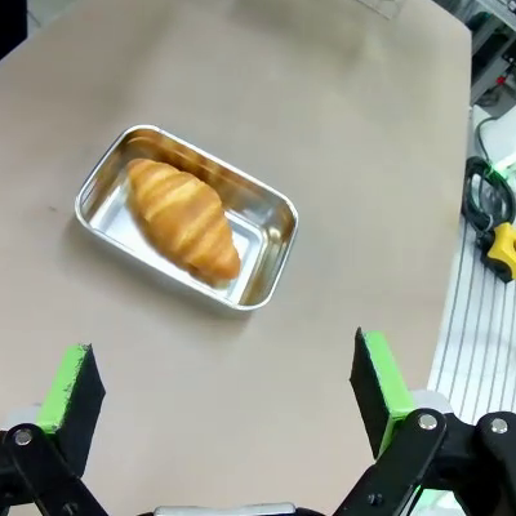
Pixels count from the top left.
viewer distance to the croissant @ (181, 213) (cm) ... 41.5
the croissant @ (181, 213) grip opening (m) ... 0.075
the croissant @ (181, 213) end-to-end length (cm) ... 13.0
